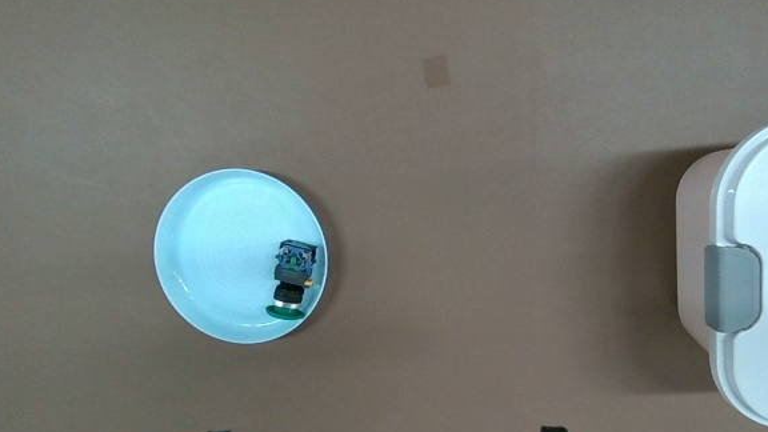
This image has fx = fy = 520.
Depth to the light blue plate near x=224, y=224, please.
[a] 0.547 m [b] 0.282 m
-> a
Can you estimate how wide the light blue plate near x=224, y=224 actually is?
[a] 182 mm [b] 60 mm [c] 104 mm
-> a
